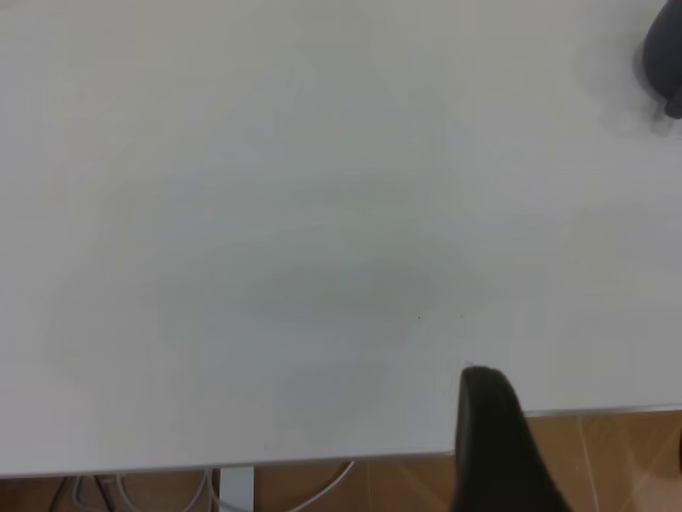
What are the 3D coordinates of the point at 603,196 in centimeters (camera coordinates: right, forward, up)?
(20.7, 53.2, 5.4)

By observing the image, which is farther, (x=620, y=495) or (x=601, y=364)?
(x=620, y=495)

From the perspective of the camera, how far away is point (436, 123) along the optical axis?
1.854 ft

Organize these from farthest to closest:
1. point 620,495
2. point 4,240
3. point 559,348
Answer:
point 620,495 > point 4,240 > point 559,348

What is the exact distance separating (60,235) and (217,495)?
1087 millimetres

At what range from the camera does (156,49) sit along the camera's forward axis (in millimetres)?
602

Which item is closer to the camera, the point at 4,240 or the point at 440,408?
the point at 440,408

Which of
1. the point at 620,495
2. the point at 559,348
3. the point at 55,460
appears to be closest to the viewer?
the point at 55,460

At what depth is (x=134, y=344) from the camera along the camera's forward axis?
47.6 centimetres

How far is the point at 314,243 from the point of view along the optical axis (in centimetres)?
51.3

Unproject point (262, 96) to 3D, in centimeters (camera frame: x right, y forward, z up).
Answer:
(-7.6, 57.8, 14.8)

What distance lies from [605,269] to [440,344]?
143mm

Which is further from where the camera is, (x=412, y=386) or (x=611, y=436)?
(x=611, y=436)

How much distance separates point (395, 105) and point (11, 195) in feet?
1.074

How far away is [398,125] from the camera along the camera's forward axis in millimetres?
564

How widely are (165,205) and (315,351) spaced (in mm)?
175

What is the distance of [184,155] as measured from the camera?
550 mm

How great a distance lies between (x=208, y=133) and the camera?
22.03 inches

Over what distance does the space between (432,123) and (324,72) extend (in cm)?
11.0

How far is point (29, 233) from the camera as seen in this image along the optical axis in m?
0.516

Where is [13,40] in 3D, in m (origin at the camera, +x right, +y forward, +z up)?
(-0.309, 0.607, 0.207)

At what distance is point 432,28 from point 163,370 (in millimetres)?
392

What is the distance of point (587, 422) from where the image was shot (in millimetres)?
1581
